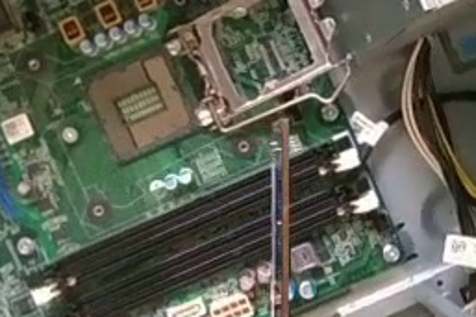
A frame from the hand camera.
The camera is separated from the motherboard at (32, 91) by 0.346 metres.
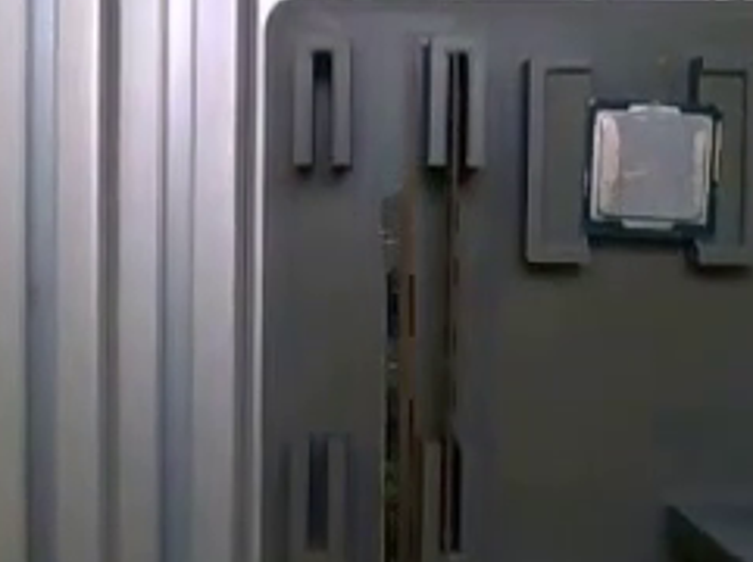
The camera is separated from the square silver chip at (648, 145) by 0.334 metres.
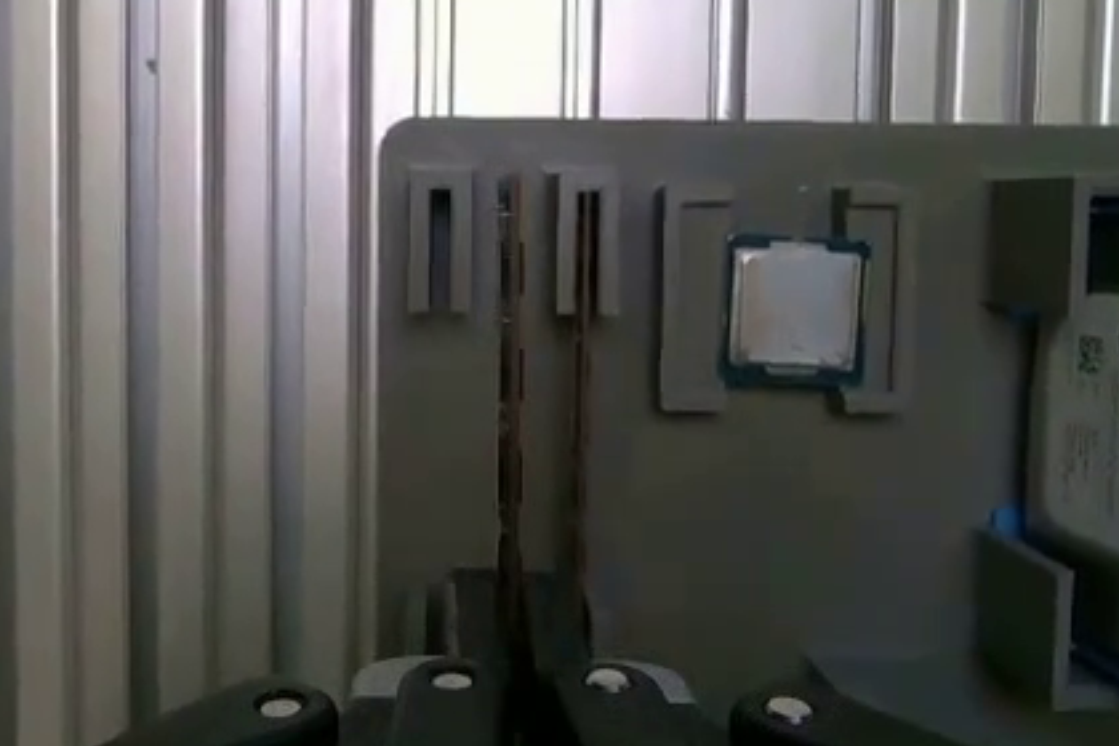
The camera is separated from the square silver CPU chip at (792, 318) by 0.264 metres.
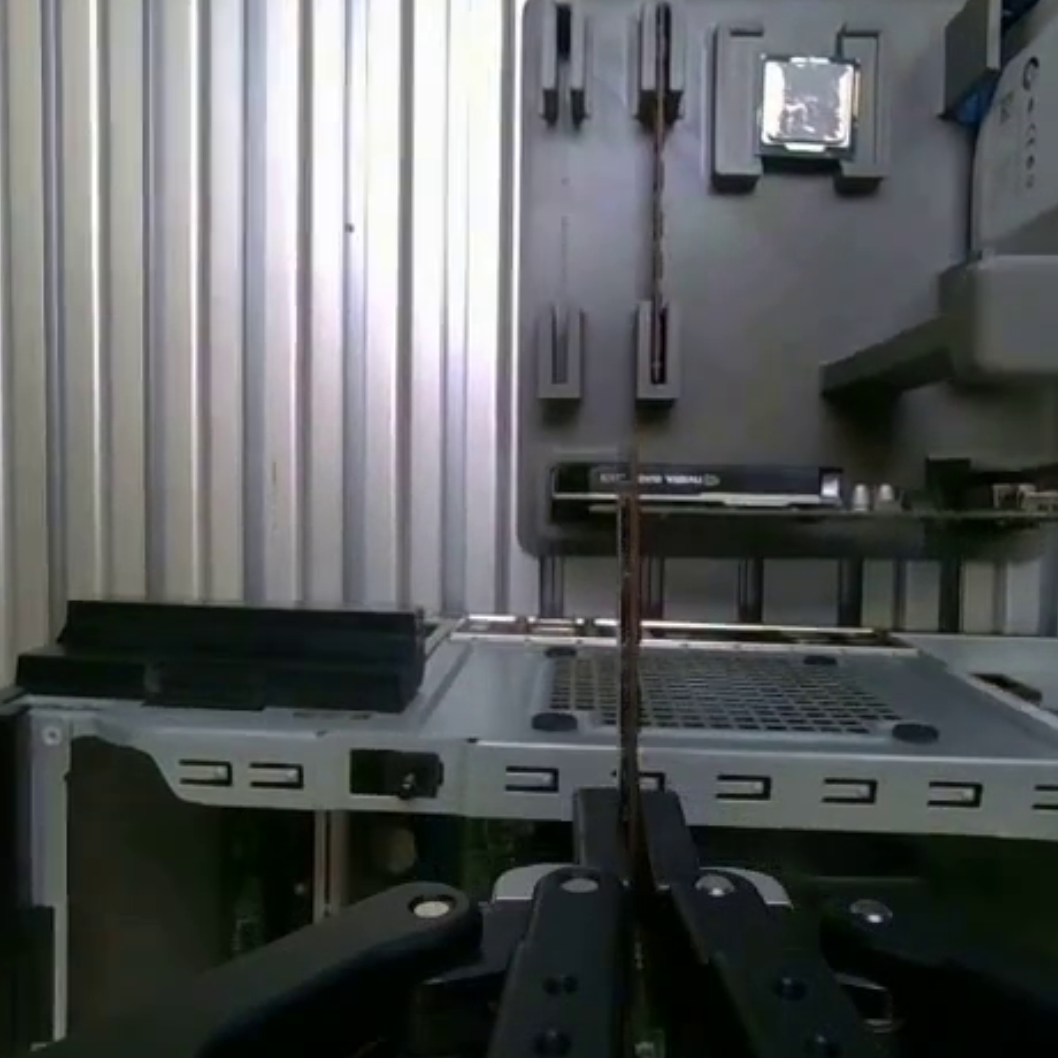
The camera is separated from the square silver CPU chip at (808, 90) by 0.329 metres.
